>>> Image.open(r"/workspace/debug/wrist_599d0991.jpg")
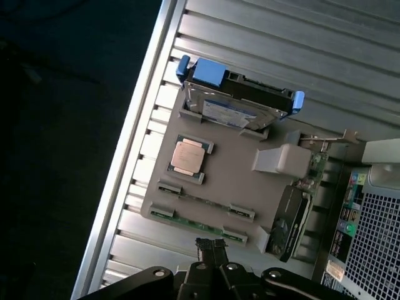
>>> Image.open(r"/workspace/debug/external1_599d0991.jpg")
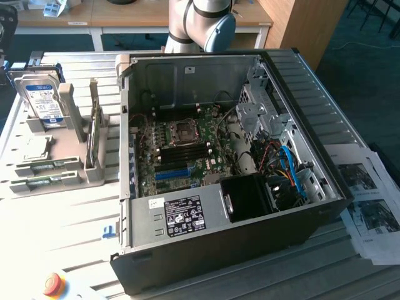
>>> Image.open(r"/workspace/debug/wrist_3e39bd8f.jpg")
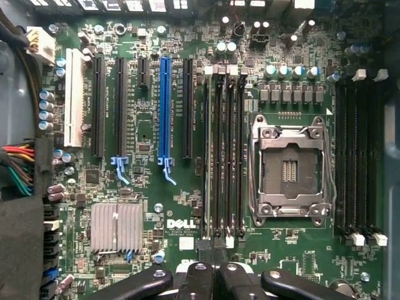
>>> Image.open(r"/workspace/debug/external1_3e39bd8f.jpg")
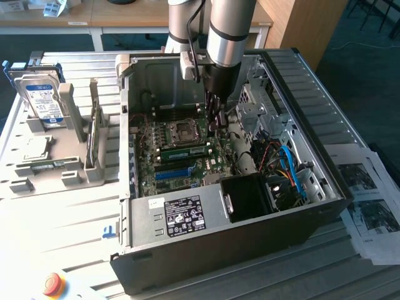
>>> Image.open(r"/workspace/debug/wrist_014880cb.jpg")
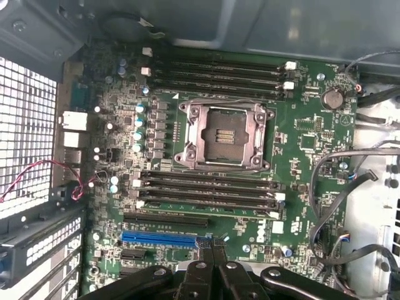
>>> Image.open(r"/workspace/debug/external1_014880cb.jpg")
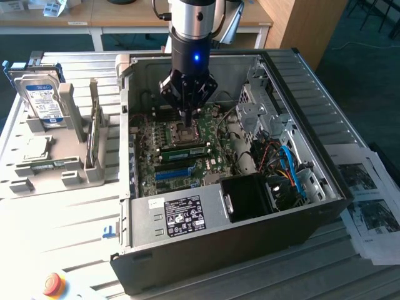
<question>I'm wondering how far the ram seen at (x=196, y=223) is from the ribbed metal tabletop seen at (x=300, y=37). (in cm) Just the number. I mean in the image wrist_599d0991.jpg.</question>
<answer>33.2</answer>
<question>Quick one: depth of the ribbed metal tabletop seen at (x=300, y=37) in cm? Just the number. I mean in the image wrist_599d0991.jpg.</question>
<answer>38.9</answer>
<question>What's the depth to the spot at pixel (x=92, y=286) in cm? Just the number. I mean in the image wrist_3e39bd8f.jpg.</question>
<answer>22.8</answer>
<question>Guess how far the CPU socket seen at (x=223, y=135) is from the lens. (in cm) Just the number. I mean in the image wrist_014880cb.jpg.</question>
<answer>26.9</answer>
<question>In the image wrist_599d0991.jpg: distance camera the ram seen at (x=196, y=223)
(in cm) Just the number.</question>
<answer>36.0</answer>
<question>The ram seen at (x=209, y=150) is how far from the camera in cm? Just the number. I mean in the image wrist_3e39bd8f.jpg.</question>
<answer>22.7</answer>
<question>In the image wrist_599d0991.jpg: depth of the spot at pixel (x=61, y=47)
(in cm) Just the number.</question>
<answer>123.7</answer>
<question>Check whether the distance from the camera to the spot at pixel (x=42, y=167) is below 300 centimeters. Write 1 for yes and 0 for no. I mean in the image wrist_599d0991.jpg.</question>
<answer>1</answer>
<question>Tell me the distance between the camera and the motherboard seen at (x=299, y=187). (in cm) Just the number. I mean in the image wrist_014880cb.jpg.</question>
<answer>27.4</answer>
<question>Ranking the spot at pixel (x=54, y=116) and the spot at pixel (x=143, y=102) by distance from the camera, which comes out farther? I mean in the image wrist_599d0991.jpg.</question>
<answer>spot at pixel (x=54, y=116)</answer>
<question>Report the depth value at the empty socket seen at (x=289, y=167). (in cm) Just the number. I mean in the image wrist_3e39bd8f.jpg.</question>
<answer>23.1</answer>
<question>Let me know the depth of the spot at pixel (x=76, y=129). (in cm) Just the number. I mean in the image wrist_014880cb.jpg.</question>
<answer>23.9</answer>
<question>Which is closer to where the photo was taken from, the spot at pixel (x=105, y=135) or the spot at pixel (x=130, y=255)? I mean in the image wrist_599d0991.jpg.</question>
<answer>spot at pixel (x=130, y=255)</answer>
